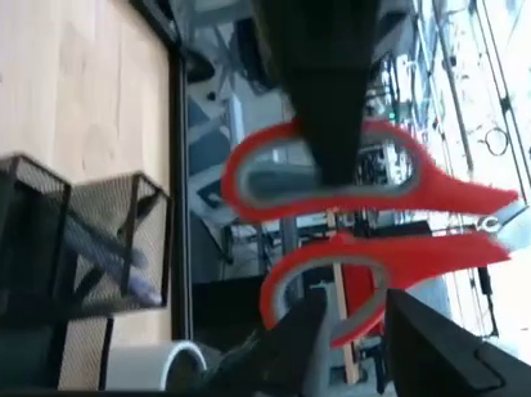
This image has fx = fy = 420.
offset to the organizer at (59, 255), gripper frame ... Left 8 in, down 3 in, forward 8 in
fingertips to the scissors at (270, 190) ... 2 in
